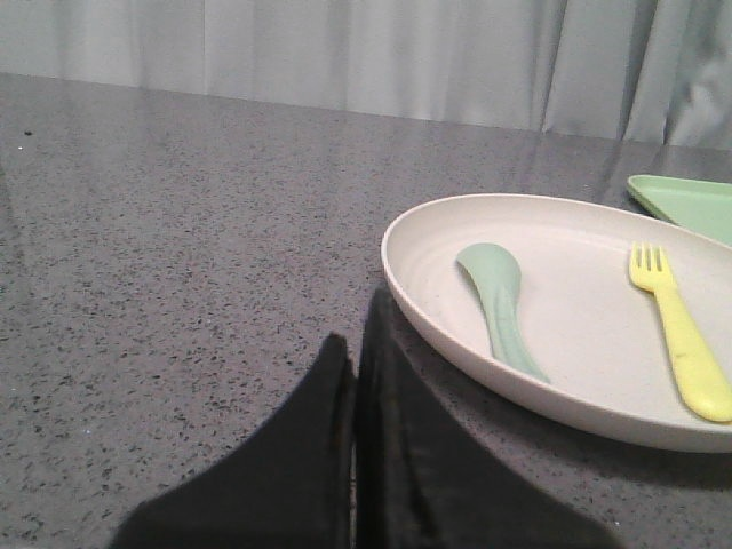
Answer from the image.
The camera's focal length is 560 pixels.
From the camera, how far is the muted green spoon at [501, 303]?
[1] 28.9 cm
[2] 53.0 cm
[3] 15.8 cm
1
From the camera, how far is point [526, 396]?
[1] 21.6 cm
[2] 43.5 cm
1
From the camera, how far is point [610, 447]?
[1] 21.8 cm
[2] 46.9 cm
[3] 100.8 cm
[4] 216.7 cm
1
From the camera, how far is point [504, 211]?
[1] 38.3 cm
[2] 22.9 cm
1
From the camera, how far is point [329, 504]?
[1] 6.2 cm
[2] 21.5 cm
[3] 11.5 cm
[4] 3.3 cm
1
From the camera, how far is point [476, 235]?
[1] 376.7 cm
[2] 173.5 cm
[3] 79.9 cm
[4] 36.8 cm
4
